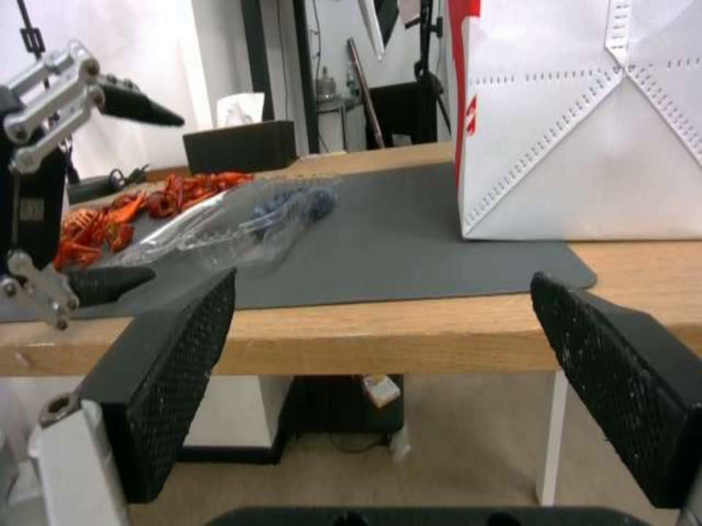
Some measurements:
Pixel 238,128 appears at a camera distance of 76.2 cm.
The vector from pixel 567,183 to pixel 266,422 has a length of 109.3 cm.
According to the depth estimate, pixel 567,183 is 26.2 cm from the camera.
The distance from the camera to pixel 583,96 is 24.2 cm.
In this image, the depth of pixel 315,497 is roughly 107.3 cm.
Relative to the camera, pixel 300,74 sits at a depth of 139.1 cm.
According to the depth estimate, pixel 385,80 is 272.8 cm from the camera.
